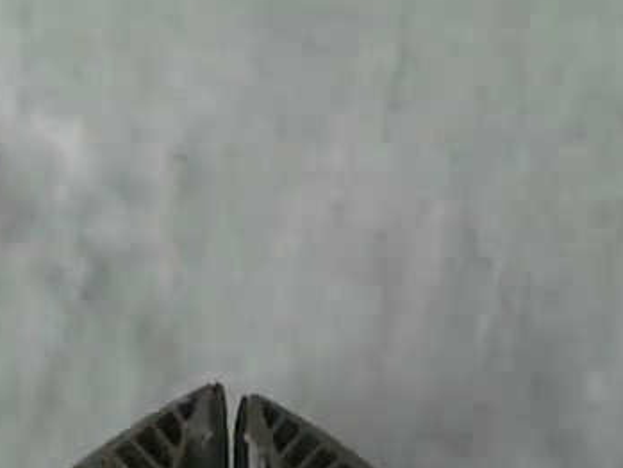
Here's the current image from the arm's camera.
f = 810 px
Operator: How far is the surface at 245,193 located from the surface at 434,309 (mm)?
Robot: They're about 57 mm apart.
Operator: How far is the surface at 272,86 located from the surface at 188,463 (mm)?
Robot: They're about 132 mm apart.
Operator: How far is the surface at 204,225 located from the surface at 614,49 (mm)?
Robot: They're about 147 mm apart.
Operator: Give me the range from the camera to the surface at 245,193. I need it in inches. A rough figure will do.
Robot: Approximately 8 in.
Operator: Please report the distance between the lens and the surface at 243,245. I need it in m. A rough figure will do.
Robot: Roughly 0.20 m from the viewpoint.
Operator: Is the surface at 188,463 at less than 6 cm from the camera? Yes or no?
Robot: no
